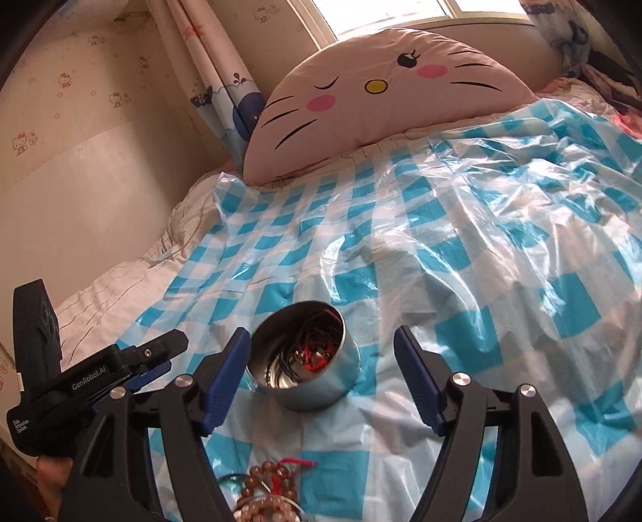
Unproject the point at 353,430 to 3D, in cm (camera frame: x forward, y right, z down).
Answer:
(16.0, 2.3, 12.3)

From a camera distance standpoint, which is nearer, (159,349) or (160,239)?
(159,349)

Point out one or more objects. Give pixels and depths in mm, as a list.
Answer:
- pink cat-face cushion (384, 92): 613 mm

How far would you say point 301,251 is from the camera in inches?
16.30

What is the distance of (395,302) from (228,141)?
935mm

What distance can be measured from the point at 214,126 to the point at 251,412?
1017mm

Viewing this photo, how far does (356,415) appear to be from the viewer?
172 mm

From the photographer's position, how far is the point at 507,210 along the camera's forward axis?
0.814ft

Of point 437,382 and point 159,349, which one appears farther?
point 159,349

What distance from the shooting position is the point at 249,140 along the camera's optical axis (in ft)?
2.862

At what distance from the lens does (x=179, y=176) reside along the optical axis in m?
0.947

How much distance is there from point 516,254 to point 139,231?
1047 millimetres

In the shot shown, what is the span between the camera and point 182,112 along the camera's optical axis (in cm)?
97.4

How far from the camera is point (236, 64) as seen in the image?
28.68 inches

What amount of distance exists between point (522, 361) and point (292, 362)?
0.206 meters

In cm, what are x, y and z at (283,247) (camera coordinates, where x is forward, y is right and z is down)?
(47.5, -7.5, -4.2)

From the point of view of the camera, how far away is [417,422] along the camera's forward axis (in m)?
0.144

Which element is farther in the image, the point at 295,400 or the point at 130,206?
the point at 130,206
